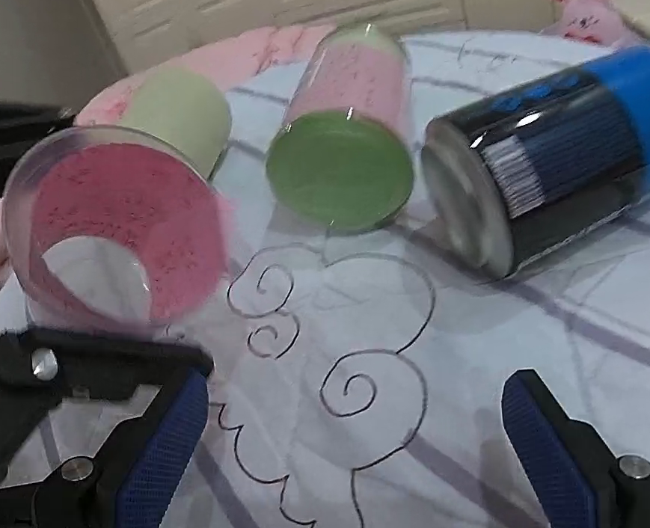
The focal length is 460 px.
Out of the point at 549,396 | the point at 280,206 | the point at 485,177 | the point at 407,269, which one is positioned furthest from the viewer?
the point at 280,206

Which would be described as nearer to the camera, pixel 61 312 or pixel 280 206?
pixel 61 312

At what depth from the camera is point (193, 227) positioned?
0.458 ft

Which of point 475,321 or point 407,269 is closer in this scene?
point 475,321

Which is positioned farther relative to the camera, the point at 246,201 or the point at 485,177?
the point at 246,201

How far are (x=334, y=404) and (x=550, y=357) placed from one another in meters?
0.07

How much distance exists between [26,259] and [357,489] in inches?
4.56

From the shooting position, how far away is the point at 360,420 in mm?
146

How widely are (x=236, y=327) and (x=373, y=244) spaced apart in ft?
0.23

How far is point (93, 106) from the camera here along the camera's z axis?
4.290 feet

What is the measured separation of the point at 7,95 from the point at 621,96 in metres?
3.10

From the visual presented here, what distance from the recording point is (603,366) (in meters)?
0.13

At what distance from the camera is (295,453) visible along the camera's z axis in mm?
144

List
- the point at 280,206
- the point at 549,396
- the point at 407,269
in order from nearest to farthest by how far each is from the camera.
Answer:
the point at 549,396 → the point at 407,269 → the point at 280,206

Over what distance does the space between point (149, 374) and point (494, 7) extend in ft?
6.61

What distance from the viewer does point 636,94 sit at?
13.3 centimetres

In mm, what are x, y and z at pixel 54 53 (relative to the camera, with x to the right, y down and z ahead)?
(-1910, -1444, 2574)

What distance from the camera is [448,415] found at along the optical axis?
136 millimetres

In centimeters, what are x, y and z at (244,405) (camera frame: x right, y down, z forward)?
(-3.0, 5.3, 16.5)

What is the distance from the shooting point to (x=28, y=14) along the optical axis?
7.566 ft

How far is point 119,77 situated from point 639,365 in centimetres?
387.8

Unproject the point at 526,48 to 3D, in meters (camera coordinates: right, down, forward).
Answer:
(0.157, -0.170, 0.310)

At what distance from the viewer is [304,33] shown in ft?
4.59
